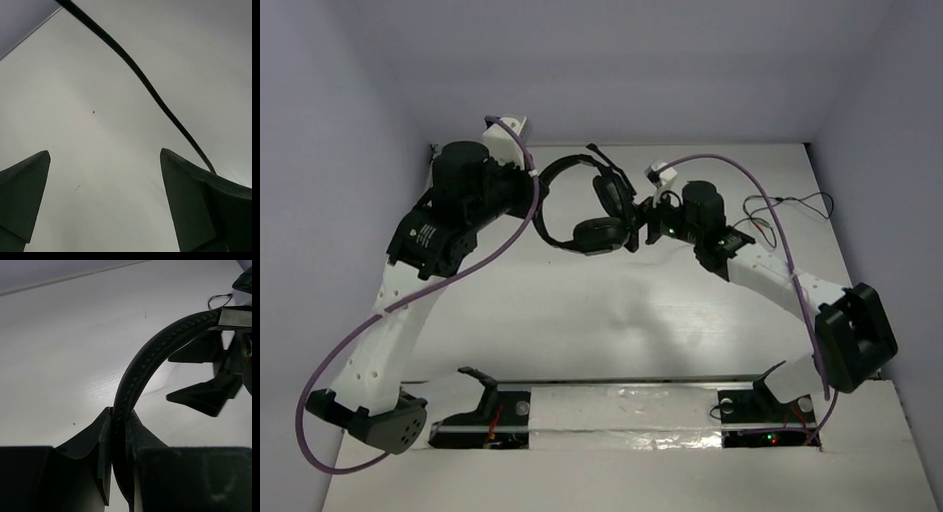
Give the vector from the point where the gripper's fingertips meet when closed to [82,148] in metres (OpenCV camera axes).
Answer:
(-0.065, 0.021, 0.226)

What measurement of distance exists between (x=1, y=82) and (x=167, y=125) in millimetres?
428

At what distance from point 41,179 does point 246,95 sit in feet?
1.097

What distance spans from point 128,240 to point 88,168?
0.128 meters

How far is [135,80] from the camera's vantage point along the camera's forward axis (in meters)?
0.403

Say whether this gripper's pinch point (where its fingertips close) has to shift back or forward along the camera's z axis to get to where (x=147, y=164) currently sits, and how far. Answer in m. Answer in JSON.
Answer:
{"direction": "forward", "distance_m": 0.185}

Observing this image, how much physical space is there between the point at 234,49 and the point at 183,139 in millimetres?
193

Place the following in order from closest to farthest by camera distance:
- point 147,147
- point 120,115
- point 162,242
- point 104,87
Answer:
point 162,242 → point 147,147 → point 120,115 → point 104,87

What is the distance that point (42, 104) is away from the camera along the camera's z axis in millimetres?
440

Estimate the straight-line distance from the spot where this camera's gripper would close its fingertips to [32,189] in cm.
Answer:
5.3

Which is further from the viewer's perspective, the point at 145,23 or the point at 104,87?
the point at 145,23

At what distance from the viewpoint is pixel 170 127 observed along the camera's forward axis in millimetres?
349

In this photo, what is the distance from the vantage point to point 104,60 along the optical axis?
0.444m

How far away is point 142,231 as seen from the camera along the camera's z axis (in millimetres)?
297

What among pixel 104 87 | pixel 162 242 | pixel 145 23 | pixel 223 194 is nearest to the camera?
pixel 223 194

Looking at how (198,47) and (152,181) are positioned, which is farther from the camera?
(198,47)

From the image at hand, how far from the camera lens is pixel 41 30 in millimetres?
543

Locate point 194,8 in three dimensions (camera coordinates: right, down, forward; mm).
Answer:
(142, -245, 441)

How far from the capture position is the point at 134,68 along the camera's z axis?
41.7 centimetres

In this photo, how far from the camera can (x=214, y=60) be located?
0.380 metres

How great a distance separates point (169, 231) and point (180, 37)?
0.348 meters

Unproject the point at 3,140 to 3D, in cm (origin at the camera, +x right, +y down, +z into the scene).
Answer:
(-26.2, 3.2, 42.6)

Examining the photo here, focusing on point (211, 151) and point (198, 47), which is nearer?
point (211, 151)

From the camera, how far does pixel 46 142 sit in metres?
0.399

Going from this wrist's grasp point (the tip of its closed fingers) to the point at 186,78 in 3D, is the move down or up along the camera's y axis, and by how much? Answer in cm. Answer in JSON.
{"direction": "up", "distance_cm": 10.5}

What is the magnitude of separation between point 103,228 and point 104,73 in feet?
0.956

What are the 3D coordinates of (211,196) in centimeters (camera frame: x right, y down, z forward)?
(3.0, 2.5, 7.6)
